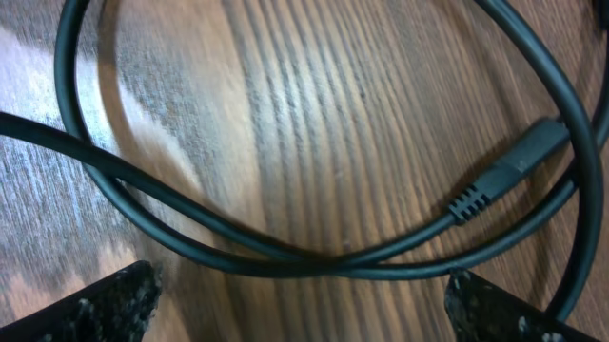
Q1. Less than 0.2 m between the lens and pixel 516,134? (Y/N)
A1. Y

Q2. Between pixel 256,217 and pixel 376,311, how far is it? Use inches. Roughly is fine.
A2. 2

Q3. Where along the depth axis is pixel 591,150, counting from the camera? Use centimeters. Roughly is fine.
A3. 11

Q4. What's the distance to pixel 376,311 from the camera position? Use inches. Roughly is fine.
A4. 5

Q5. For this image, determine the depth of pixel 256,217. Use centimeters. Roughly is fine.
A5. 11

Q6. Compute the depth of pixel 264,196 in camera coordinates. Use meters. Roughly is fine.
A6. 0.11

